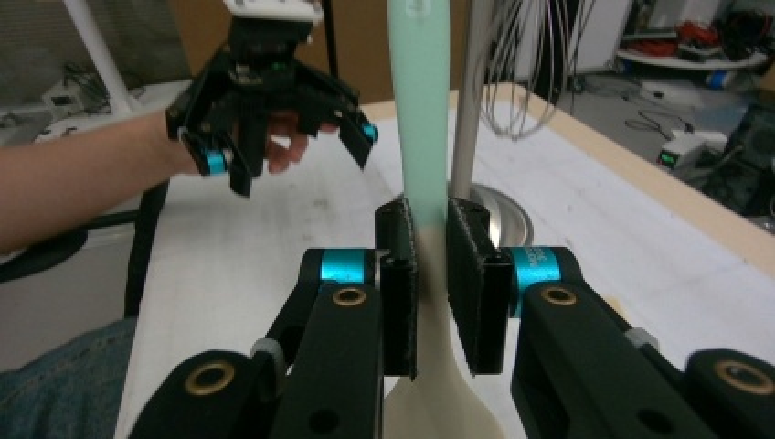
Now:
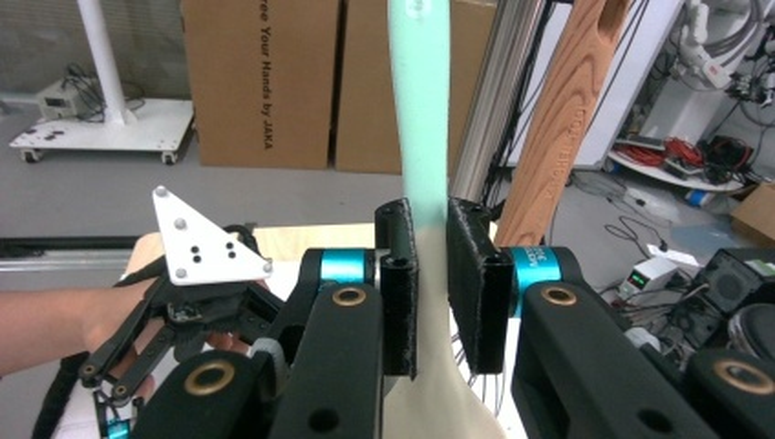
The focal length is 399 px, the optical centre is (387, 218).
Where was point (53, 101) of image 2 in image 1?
[60, 100]
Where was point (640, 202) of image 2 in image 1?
[658, 94]
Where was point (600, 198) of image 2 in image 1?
[615, 98]
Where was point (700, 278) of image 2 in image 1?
[733, 142]
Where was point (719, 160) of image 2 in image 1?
[737, 35]
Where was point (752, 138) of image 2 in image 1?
[770, 6]
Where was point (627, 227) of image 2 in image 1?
[648, 119]
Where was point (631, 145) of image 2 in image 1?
[640, 39]
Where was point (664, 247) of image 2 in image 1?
[690, 129]
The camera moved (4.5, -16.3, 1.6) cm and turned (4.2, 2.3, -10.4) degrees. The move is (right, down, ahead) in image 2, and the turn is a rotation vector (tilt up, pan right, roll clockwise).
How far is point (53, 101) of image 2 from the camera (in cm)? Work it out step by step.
Same point in image 1: (60, 100)
Lens distortion: small
With the camera's turn undone = (60, 100) rotated by (-4.2, -2.3, 10.4) degrees = (66, 69)
Parallax in y = 69 - 101 = -32 px
Pixels from centre = 69 - 218 = -149 px
Depth = (focal length * move down - pixels from centre * move ahead) / parallax = (399 * (-16.3) - (-149) * 1.6) / (-32) = (-6503.7 - (-238.4)) / (-32) = -6265.3 / (-32) = 195.8 cm
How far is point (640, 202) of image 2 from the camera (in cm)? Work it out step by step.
Same point in image 1: (658, 94)
Lens distortion: small
With the camera's turn undone = (658, 94) rotated by (-4.2, -2.3, 10.4) degrees = (646, 175)
Parallax in y = 175 - 202 = -27 px
Pixels from centre = 175 - 218 = -43 px
Depth = (focal length * move down - pixels from centre * move ahead) / parallax = (399 * (-16.3) - (-43) * 1.6) / (-27) = (-6503.7 - (-68.8)) / (-27) = -6434.9 / (-27) = 238.3 cm
